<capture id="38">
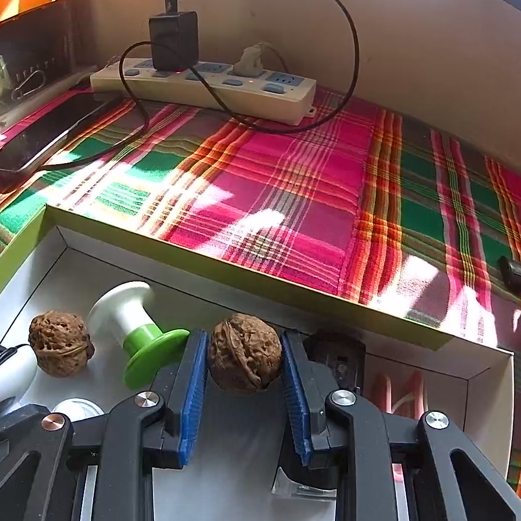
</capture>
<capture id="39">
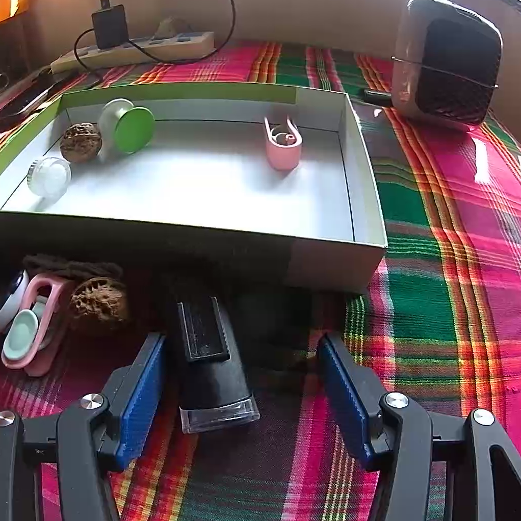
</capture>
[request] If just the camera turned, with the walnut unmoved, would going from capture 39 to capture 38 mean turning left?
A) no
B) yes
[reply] B) yes
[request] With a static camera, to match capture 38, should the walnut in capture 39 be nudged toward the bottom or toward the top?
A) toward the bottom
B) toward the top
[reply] A) toward the bottom
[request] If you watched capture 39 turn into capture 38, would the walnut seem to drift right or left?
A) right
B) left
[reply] A) right
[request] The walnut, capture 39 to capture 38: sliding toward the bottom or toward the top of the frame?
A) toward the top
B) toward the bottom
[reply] B) toward the bottom
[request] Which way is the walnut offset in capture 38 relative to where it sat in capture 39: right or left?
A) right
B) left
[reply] A) right
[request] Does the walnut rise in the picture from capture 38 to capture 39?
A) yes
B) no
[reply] A) yes
